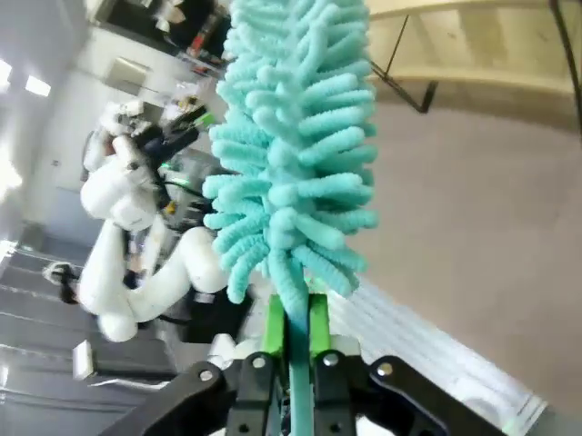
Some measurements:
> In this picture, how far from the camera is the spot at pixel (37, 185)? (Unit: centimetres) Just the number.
487.0
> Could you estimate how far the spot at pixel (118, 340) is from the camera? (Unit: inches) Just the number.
32.8
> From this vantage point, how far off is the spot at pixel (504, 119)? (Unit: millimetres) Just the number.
544
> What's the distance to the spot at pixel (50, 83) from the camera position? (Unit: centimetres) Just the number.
370.0
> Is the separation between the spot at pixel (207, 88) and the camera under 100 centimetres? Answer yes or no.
No.
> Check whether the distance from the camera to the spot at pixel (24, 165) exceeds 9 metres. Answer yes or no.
No.
